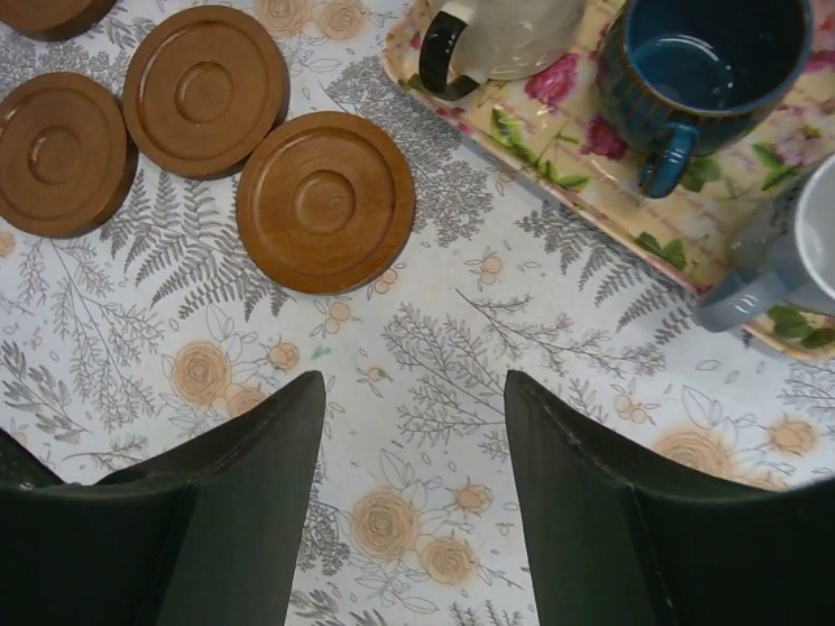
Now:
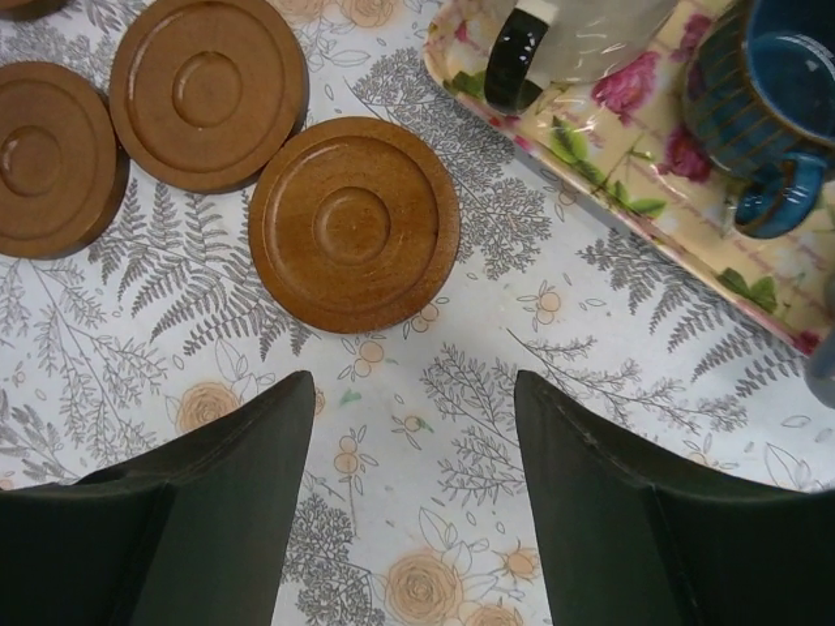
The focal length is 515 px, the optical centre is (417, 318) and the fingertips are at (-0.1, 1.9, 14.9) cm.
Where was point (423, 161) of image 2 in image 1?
[382, 146]
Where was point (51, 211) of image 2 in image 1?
[70, 197]
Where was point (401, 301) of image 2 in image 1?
[363, 265]
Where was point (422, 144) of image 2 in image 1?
[382, 133]
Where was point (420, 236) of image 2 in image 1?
[380, 210]
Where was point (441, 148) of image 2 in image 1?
[400, 137]
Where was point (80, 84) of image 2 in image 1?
[99, 90]
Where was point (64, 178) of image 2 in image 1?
[82, 168]
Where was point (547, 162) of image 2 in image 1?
[486, 145]
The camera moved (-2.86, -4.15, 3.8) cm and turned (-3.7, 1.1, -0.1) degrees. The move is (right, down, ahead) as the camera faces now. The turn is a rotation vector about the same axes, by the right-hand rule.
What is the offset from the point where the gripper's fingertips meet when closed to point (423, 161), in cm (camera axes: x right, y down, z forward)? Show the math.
Match in image 1: (382, 146)
Lens distortion: small
Without the rotation = (382, 146) rotated by (3.7, -1.1, 0.1) degrees = (371, 108)
Disparity in y = 108 - 161 = -53 px
Pixels from centre = 108 - 318 = -210 px
Depth = (focal length · move down - pixels from centre · move ahead) / disparity = (515 · (-4.15) - (-210) · 3.8) / (-53) = (-2137.25 - (-798)) / (-53) = -1339.25 / (-53) = 25.3 cm
Right of the camera = (x - centre x) · depth / focal length = (423 - 417) · 25.3 / 515 = 0.3 cm
Down from the camera = (y - centre y) · depth / focal length = (161 - 318) · 25.3 / 515 = -7.7 cm
From the fingertips = (right, down, depth) - fingertips = (0.3, -7.7, 25.3) - (-0.1, 1.9, 14.9) = (0.4, -9.6, 10.4) cm
Is that point where the fingertips would close? no
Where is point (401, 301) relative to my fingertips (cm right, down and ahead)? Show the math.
Match in image 1: (363, 265)
Lens distortion: small
Without the rotation = (363, 265) rotated by (3.7, -1.1, 0.1) degrees = (353, 231)
Disparity in y = 231 - 301 = -70 px
Pixels from centre = 231 - 318 = -87 px
Depth = (focal length · move down - pixels from centre · move ahead) / disparity = (515 · (-4.15) - (-87) · 3.8) / (-70) = (-2137.25 - (-330.6)) / (-70) = -1806.65 / (-70) = 25.8 cm
Right of the camera = (x - centre x) · depth / focal length = (401 - 417) · 25.8 / 515 = -0.8 cm
Down from the camera = (y - centre y) · depth / focal length = (301 - 318) · 25.8 / 515 = -0.9 cm
From the fingertips = (right, down, depth) - fingertips = (-0.8, -0.9, 25.8) - (-0.1, 1.9, 14.9) = (-0.7, -2.8, 10.9) cm
Is that point where the fingertips would close? no
